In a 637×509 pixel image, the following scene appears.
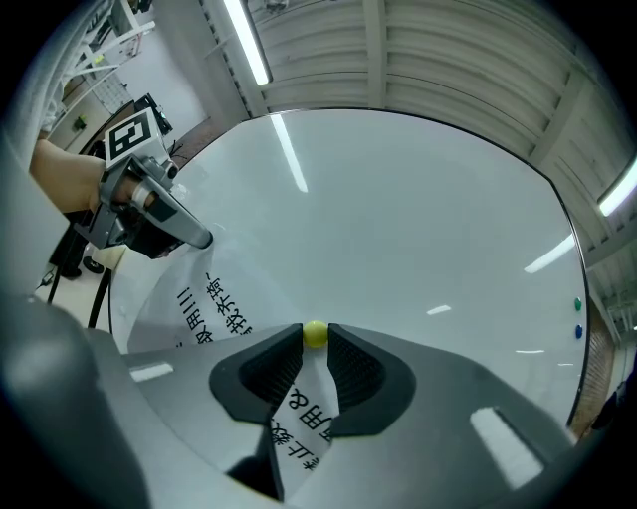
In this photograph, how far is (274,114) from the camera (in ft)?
1.425

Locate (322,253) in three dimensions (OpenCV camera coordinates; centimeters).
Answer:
(0.4, 0.1, 13.5)

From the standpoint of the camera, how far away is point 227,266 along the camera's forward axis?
5.70 inches

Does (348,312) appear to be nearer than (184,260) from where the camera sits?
Yes

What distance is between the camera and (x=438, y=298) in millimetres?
97

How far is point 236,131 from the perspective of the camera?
1.444 ft

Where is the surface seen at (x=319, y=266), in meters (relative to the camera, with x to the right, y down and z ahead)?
(0.001, 0.013, 0.130)

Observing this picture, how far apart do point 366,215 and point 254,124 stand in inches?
22.79

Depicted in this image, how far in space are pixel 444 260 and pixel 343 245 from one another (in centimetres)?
9.2

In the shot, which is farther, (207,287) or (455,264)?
(207,287)

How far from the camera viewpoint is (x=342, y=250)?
13.3cm

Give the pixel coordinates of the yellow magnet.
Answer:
[314,334]

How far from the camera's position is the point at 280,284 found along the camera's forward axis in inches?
5.10

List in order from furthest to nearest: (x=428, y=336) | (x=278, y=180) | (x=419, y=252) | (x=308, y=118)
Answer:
(x=308, y=118) → (x=278, y=180) → (x=419, y=252) → (x=428, y=336)

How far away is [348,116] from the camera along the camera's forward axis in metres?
0.294

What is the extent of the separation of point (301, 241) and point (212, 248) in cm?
11.5

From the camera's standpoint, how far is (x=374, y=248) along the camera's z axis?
0.128m

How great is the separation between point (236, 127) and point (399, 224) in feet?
2.473
